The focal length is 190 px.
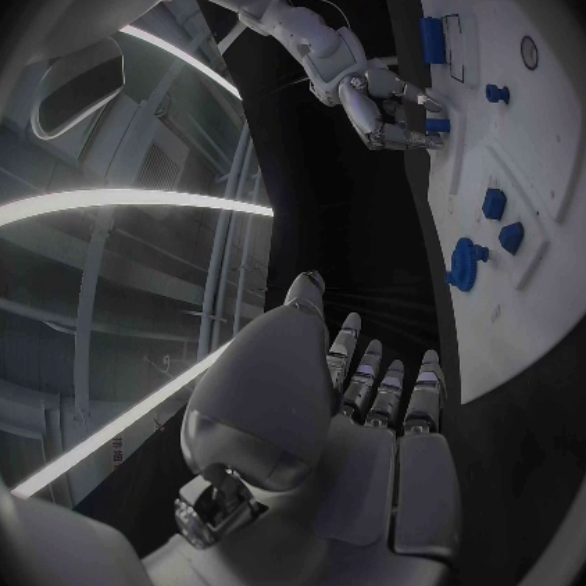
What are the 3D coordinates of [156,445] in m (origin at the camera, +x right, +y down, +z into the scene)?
(-0.708, 0.621, 0.688)

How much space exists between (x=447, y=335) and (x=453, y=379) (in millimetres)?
71

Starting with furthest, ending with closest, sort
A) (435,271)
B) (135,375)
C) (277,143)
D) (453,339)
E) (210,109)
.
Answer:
(210,109) → (135,375) → (277,143) → (435,271) → (453,339)

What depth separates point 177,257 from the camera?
213.1 centimetres

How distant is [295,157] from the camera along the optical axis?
1.37m

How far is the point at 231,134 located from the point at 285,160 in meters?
1.95

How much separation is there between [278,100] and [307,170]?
497 millimetres

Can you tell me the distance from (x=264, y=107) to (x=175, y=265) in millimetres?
1818

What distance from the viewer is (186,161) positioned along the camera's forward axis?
2090 mm

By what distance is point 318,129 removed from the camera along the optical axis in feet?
3.77

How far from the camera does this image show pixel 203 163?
2.31 metres

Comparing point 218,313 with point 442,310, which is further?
point 218,313

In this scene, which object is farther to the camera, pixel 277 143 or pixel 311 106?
pixel 277 143

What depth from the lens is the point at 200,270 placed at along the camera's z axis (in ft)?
7.95

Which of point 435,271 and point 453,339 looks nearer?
point 453,339

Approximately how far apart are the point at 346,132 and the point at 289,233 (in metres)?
0.91

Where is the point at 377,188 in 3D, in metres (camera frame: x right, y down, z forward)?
(0.601, -0.607, 1.195)

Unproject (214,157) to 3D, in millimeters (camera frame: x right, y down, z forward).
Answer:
(-1186, -1646, 2431)

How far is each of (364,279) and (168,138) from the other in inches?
104.37

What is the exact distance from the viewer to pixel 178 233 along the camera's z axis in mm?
2119

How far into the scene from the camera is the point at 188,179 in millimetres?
2153

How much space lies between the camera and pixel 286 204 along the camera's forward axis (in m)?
1.72

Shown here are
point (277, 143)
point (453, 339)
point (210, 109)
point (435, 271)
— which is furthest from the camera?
point (210, 109)
